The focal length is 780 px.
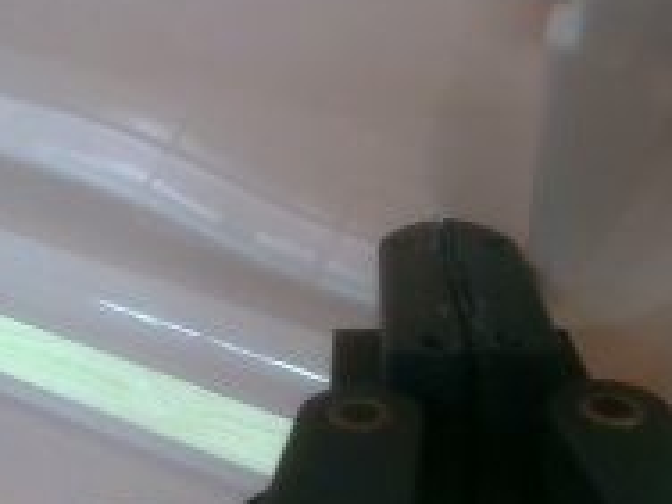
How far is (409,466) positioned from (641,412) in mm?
22

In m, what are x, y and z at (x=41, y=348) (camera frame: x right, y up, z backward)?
(-0.112, -0.036, -0.301)

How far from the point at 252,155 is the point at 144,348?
0.040 metres

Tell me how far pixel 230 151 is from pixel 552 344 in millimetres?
79

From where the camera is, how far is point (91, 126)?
0.496ft

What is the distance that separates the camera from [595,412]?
0.069 metres

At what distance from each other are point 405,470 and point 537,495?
2.0cm

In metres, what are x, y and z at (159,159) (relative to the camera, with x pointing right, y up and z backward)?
(-0.033, 0.018, -0.147)

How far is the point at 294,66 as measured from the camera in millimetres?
117

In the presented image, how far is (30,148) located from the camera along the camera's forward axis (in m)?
0.155

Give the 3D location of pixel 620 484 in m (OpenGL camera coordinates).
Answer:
(0.022, -0.018, -0.060)

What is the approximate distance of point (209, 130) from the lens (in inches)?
5.44

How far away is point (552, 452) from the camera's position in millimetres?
68

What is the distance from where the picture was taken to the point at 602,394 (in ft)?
0.232

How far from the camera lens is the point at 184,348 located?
140 millimetres

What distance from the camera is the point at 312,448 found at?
0.064 meters
